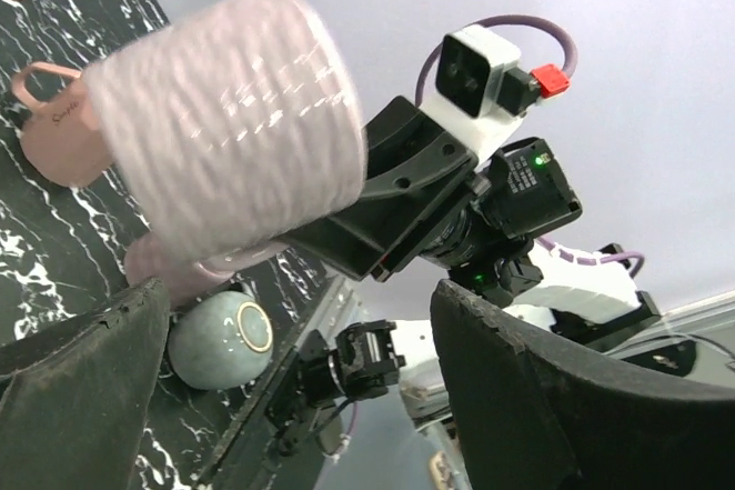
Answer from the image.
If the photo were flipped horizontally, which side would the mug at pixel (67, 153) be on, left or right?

right

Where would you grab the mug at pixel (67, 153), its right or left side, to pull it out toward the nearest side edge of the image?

left

